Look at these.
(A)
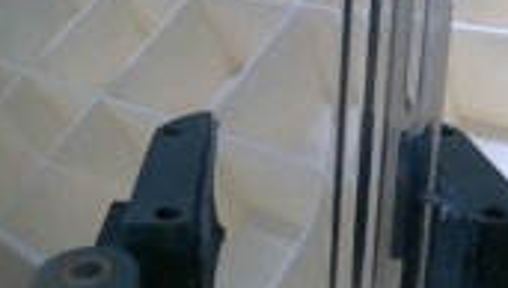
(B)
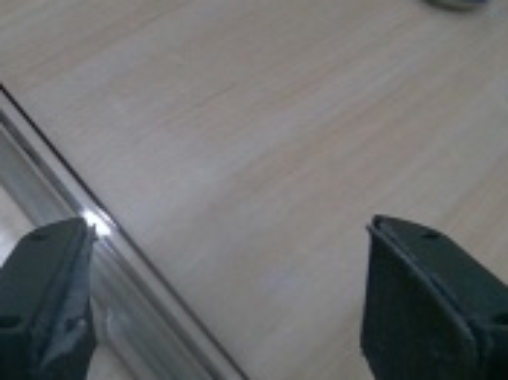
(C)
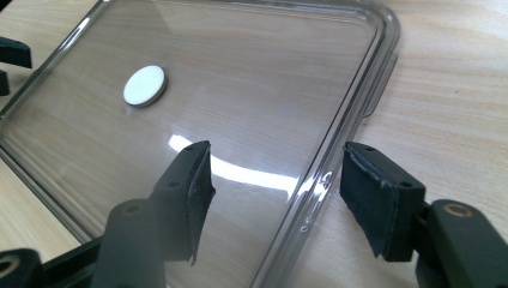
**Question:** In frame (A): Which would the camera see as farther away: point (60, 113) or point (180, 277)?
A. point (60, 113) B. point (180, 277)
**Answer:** A. point (60, 113)

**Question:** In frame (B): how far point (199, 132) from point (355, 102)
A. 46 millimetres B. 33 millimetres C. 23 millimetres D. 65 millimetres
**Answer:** A. 46 millimetres

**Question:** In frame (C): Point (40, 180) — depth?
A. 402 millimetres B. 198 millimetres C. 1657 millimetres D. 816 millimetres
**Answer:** B. 198 millimetres

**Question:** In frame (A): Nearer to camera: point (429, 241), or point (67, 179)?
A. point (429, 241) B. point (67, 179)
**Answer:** A. point (429, 241)

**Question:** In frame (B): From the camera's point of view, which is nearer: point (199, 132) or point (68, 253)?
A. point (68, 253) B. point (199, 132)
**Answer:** A. point (68, 253)

